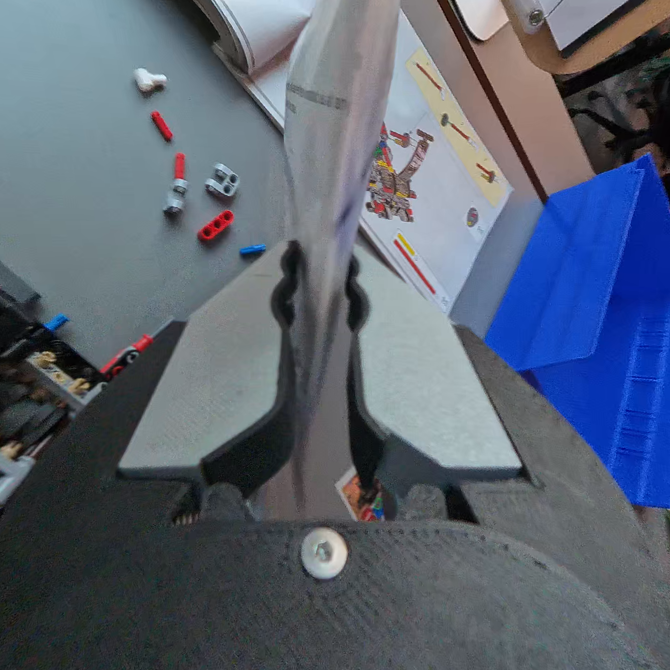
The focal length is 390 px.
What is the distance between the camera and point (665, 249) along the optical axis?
1.534ft

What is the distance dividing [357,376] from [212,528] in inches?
1.52

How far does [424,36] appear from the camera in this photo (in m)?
0.34

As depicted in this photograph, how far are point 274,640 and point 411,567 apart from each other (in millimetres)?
18

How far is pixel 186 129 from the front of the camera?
0.685 ft

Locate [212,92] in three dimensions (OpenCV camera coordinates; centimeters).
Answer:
(-7.5, -14.9, 21.7)

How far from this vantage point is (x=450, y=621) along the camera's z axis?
0.05m

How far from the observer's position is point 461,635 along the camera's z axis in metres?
0.05

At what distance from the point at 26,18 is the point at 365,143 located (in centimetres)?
19.9

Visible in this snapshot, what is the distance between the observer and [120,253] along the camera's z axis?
0.19m

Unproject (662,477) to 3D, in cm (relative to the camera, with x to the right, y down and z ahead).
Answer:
(31.0, 12.9, 40.5)

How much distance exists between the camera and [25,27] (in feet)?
0.53

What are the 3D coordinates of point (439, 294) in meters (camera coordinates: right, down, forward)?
(0.091, -0.039, 0.343)

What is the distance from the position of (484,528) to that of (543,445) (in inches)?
0.80

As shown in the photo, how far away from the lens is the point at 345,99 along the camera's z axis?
0.273 feet

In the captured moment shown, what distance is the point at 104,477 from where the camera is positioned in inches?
2.53
